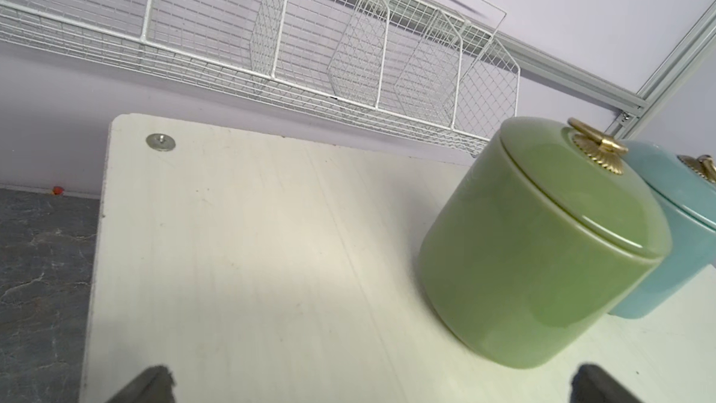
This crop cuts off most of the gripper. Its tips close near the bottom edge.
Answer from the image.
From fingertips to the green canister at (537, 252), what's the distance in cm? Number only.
8.4

